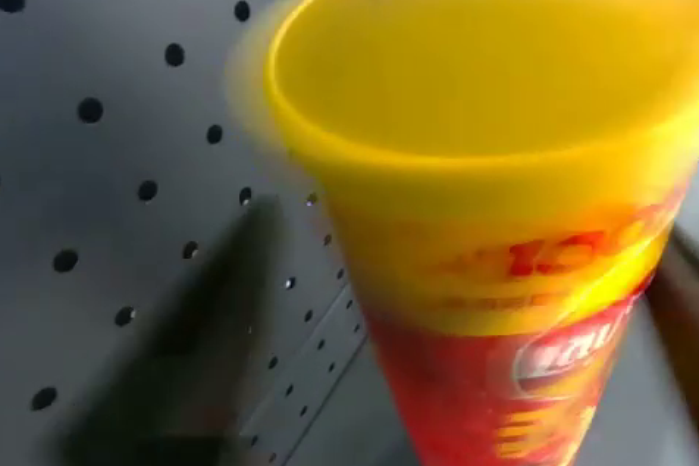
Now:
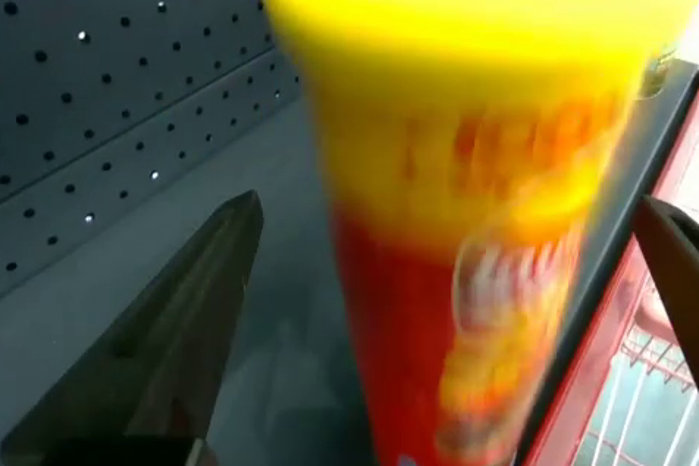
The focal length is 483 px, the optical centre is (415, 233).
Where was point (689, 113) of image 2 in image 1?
out of view
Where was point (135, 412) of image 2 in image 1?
on the gripper
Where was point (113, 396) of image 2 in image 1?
on the gripper
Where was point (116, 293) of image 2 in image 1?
out of view
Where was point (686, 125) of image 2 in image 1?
out of view
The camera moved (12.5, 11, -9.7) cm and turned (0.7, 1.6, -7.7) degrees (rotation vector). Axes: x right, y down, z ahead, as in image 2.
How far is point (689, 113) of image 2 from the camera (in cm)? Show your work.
Same point in image 1: out of view, so can't triangulate
Depth ~ 41.6 cm
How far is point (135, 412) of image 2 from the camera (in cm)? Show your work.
Same point in image 1: it moves with the camera, so can't triangulate
Depth ~ 6.8 cm
